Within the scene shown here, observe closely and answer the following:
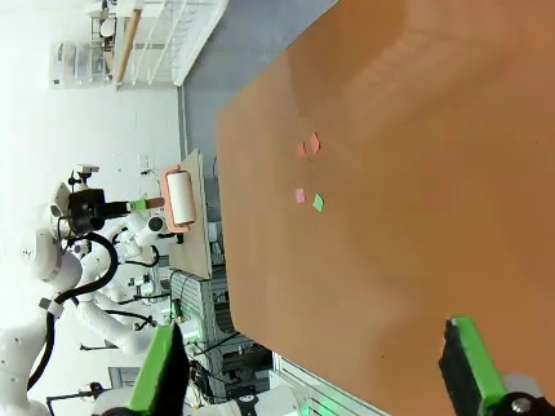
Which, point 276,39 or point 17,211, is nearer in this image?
point 276,39

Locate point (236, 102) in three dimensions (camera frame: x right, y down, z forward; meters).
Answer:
(-0.107, -0.271, 1.187)

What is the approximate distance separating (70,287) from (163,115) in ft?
11.728

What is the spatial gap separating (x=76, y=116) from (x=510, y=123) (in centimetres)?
424.9

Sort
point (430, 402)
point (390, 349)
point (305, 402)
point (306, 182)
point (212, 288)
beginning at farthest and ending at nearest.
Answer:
point (212, 288)
point (305, 402)
point (306, 182)
point (390, 349)
point (430, 402)

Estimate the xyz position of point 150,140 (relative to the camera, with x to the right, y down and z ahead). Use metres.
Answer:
(-1.217, -0.646, 4.326)

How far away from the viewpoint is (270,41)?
3.006 m

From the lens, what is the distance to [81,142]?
402.9 cm

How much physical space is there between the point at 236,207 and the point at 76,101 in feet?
11.370

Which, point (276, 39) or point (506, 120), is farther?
point (276, 39)

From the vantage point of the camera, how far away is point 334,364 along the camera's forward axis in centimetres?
74.7

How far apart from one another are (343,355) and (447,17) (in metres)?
0.520

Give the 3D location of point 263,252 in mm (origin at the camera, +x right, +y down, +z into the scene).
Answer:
(-31, 100, 1046)

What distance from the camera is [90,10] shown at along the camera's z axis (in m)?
3.889

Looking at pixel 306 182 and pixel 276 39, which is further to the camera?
pixel 276 39

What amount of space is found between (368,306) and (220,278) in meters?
1.447

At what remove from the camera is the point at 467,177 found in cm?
44.9

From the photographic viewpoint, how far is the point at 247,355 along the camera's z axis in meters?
2.174

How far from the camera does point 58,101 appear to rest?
3.952 meters

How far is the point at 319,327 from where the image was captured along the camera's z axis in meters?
0.796

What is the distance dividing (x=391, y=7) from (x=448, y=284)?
1.151 feet

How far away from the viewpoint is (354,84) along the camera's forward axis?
0.647m

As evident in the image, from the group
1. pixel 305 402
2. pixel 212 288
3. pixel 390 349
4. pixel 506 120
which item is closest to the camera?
pixel 506 120
